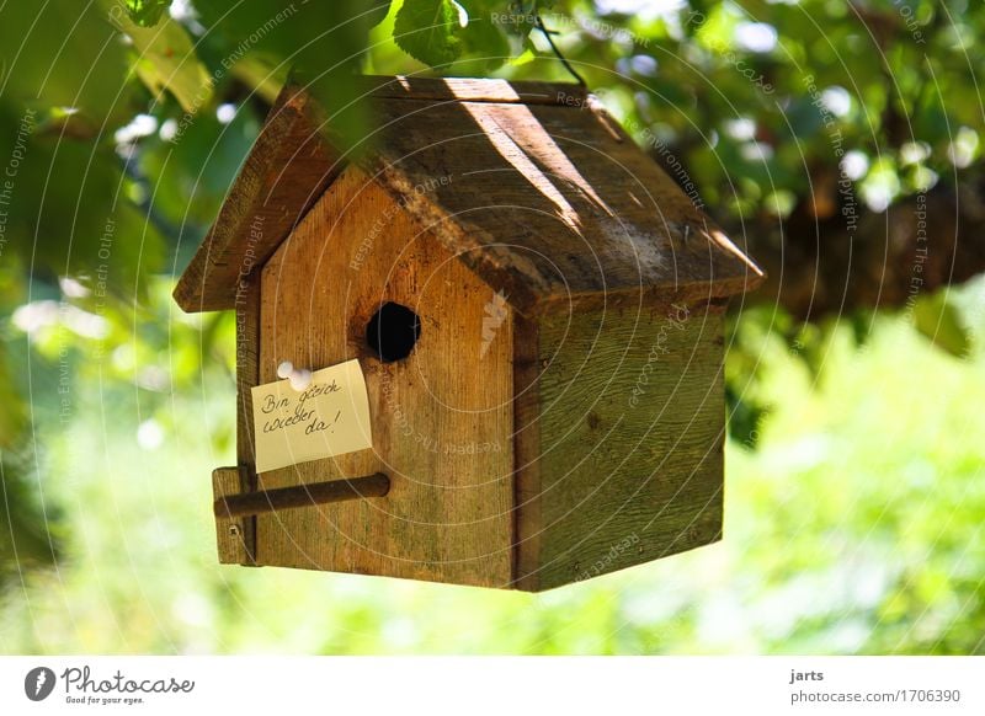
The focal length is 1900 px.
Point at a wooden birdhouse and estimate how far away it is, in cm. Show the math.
Location: (470, 343)
Endpoints: (205, 240), (722, 442)
Apparent span = √((722 - 205)² + (442 - 240)²) = 555 px
Physical span ≈ 30.0 cm
Depth = focal length × physical span / apparent span = 1900 × 30.0 / 555 = 102.7 cm
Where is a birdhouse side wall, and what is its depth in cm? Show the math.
Location: (617, 441)
Endpoints: (580, 578), (654, 308)
Apparent span = √((654 - 580)² + (578 - 308)²) = 280 px
Physical span ≈ 15.2 cm
Depth = focal length × physical span / apparent span = 1900 × 15.2 / 280 = 103.1 cm
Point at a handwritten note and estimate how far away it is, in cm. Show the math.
Location: (312, 417)
Endpoints: (256, 441), (366, 395)
Apparent span = √((366 - 256)² + (441 - 395)²) = 119 px
Physical span ≈ 6.6 cm
Depth = focal length × physical span / apparent span = 1900 × 6.6 / 119 = 105.4 cm
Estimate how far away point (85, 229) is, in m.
0.682
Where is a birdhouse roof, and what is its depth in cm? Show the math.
Location: (485, 196)
Endpoints: (239, 176), (741, 250)
Apparent span = √((741 - 239)² + (250 - 176)²) = 507 px
Physical span ≈ 27.3 cm
Depth = focal length × physical span / apparent span = 1900 × 27.3 / 507 = 102.3 cm
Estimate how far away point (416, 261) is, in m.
1.004
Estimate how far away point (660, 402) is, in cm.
106.2
